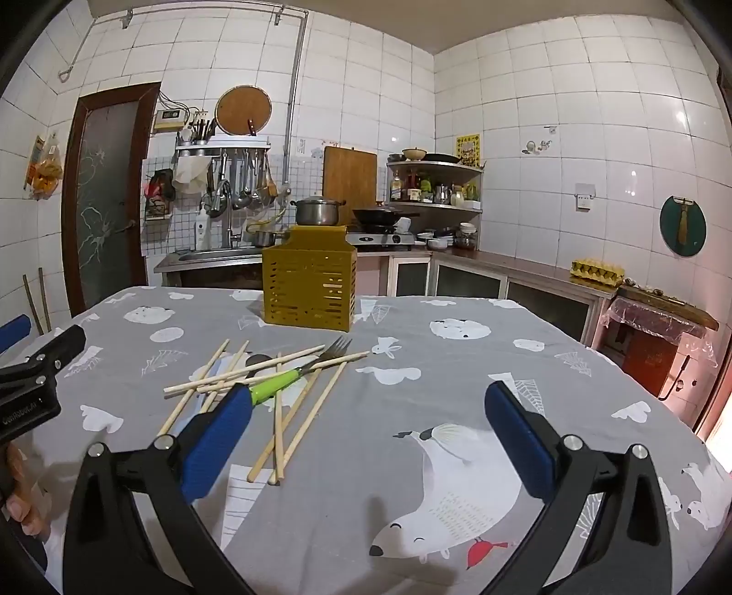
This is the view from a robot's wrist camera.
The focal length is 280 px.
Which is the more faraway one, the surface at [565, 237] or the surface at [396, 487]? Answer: The surface at [565, 237].
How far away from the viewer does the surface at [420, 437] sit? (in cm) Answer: About 22.7 cm.
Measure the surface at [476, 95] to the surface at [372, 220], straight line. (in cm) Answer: About 147.2 cm.
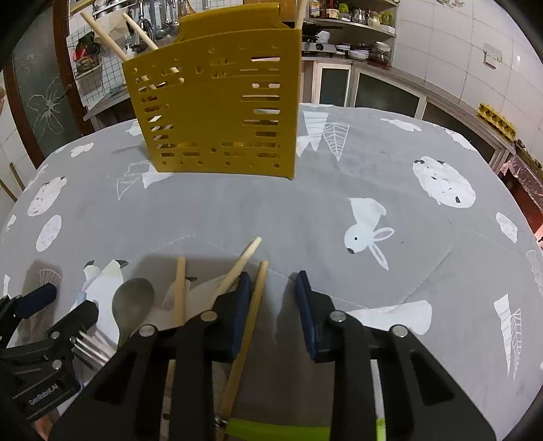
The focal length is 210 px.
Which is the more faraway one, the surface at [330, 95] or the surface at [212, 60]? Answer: The surface at [330, 95].
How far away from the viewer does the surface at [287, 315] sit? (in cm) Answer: About 11.1 cm.
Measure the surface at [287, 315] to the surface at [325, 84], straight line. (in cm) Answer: About 134.4 cm.
